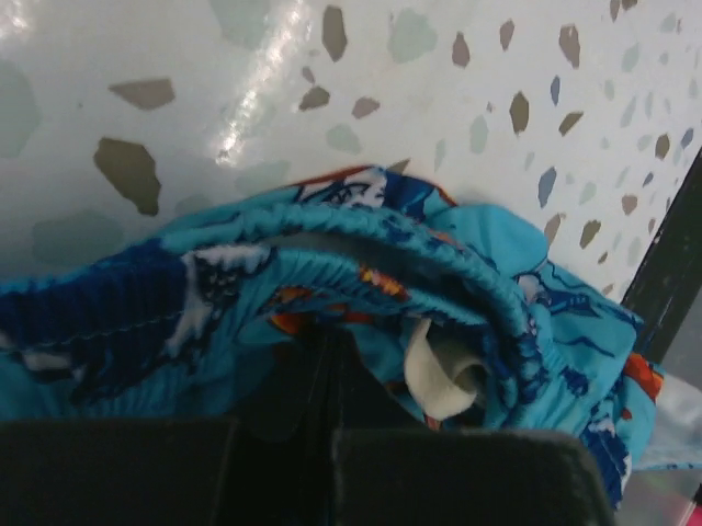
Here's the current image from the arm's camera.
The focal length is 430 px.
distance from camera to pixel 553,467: 1.2 in.
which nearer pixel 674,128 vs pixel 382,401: Pixel 382,401.
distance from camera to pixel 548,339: 5.9 in.
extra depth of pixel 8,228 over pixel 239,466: 2.2 in.
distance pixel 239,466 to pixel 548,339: 5.4 in.
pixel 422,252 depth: 3.9 in.
